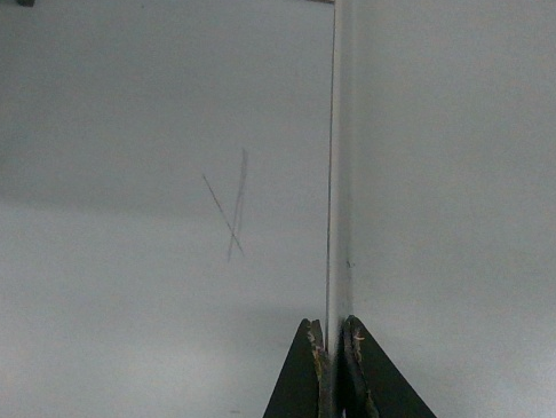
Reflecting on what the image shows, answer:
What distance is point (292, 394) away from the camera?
0.073 m

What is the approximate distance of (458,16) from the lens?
0.156 metres

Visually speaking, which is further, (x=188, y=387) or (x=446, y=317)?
(x=188, y=387)

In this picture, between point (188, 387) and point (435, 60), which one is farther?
point (188, 387)

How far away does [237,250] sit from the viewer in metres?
1.001

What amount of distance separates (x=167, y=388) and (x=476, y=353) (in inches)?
33.82

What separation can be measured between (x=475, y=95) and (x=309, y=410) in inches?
4.51

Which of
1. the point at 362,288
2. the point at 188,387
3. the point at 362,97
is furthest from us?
the point at 188,387

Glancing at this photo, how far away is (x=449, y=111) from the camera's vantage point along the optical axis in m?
0.140

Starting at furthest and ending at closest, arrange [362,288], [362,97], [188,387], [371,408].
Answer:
[188,387] → [362,97] → [362,288] → [371,408]

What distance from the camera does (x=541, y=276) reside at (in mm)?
116

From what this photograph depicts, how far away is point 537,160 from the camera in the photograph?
0.451ft

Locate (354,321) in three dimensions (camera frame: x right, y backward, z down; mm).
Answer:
(15, -90, 22)

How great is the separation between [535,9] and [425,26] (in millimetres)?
43

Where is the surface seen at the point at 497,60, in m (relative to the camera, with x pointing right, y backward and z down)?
(0.071, -0.151, -0.049)

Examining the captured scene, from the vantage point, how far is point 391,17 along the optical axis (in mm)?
151

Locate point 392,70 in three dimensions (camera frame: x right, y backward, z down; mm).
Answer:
(35, -143, -43)

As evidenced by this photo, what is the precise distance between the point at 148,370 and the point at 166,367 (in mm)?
35

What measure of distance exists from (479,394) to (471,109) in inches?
3.28

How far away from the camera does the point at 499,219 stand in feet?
0.419

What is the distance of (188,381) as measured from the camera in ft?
2.876

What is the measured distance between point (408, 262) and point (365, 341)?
39mm

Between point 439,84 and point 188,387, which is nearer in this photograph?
point 439,84
